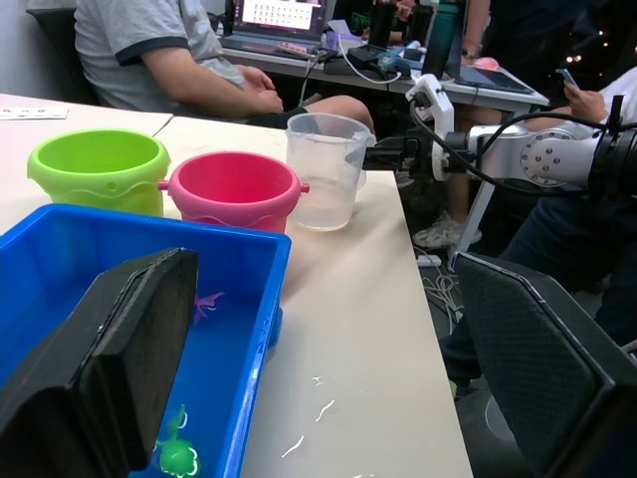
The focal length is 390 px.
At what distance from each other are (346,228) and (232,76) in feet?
2.503

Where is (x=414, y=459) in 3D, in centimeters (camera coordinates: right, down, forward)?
(6.6, 14.9, 26.1)

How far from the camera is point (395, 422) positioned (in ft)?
0.926

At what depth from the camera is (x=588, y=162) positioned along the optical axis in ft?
1.188

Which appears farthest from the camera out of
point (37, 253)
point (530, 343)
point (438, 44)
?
point (438, 44)

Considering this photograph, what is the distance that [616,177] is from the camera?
0.347 m

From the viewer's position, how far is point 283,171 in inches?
15.59

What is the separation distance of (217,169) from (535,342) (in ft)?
1.217

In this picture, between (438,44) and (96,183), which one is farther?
(438,44)

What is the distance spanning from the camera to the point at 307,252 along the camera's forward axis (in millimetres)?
443

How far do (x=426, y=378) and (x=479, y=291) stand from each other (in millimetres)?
259

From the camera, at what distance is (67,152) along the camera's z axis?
381 mm

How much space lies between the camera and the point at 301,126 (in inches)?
17.86

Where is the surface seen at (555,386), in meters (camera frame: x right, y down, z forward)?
(0.038, 0.024, 0.061)

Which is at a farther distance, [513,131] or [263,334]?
[513,131]

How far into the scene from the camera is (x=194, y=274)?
9.2 cm

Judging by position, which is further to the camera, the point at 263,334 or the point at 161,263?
the point at 263,334

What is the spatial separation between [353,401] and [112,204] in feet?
0.852

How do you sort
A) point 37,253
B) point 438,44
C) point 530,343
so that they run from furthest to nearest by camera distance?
point 438,44
point 37,253
point 530,343

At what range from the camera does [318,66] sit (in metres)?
1.269

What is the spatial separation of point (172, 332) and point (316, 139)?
349mm

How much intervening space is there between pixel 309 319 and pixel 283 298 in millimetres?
35

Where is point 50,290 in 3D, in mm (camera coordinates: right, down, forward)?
(-209, 42, 309)
